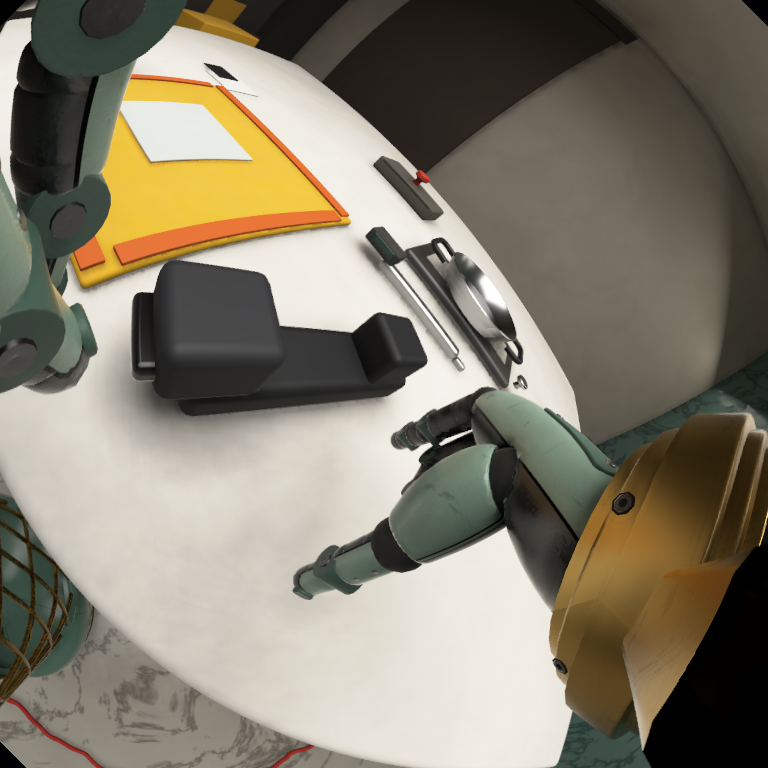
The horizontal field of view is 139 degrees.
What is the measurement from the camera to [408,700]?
0.460 ft

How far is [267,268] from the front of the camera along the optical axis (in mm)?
235

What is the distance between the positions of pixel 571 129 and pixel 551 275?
95.4 cm

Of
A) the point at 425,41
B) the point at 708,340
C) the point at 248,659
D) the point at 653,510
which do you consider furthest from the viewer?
the point at 708,340

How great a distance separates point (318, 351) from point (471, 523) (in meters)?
0.15

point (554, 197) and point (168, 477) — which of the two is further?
point (554, 197)

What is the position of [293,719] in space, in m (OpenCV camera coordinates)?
(-0.048, 0.180, 0.095)

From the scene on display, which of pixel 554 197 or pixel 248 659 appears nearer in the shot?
pixel 248 659

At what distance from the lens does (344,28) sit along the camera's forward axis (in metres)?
1.23

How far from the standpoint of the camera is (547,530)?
51 millimetres

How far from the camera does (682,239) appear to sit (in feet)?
3.80

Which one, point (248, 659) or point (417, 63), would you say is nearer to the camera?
point (248, 659)

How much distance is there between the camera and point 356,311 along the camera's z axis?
0.968 ft

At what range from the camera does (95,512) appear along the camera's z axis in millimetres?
91

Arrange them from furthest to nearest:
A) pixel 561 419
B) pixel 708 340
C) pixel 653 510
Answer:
1. pixel 708 340
2. pixel 561 419
3. pixel 653 510

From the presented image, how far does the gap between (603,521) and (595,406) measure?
94.85 inches

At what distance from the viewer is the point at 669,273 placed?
130.0cm

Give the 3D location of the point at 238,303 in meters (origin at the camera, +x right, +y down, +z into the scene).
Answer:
(-0.059, -0.033, 0.116)

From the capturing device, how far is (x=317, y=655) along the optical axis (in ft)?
0.42

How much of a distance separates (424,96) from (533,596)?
2.28 metres

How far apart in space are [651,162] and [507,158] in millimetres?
926

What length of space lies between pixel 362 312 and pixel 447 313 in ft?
0.64

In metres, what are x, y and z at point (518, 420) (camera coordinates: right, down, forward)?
(0.038, 0.010, 0.082)
